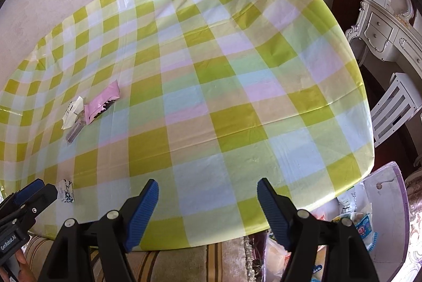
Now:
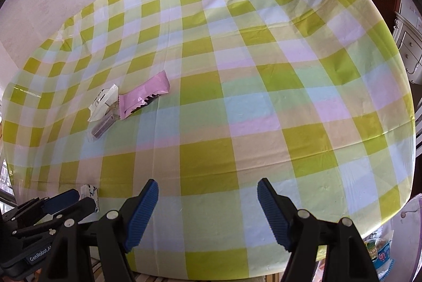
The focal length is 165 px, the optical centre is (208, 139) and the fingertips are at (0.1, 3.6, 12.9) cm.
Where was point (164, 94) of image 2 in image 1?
[117, 99]
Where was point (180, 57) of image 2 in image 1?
[132, 66]
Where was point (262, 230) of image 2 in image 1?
[195, 200]
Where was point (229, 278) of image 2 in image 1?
[171, 247]
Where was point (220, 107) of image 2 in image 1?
[160, 103]
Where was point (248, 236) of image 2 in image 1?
[183, 205]
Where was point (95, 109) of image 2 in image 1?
[66, 119]
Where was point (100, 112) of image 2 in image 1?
[70, 121]
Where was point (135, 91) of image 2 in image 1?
[95, 100]
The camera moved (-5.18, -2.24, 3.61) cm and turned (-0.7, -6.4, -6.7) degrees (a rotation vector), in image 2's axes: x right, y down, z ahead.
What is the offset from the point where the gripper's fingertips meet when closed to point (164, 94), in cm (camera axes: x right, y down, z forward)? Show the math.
Match in image 1: (117, 99)
Lens distortion: too large to triangulate
Estimated depth ≈ 22.0 cm
Right of the camera ≈ -6.2 cm
Down from the camera ≈ -6.3 cm
Offset = (right, down, depth) - fingertips = (-6.2, -6.3, 22.0) - (0.1, 3.6, 12.9) = (-6.3, -9.9, 9.1) cm
If I closed now, would that point be between the fingertips? no
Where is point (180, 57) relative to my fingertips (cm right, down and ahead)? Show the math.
Match in image 1: (132, 66)
Lens distortion: too large to triangulate
Estimated depth ≈ 25.9 cm
Right of the camera ≈ -4.9 cm
Down from the camera ≈ -14.3 cm
Offset = (right, down, depth) - fingertips = (-4.9, -14.3, 25.9) - (0.1, 3.6, 12.9) = (-5.0, -17.9, 13.0) cm
If I closed now, would that point be between the fingertips? no
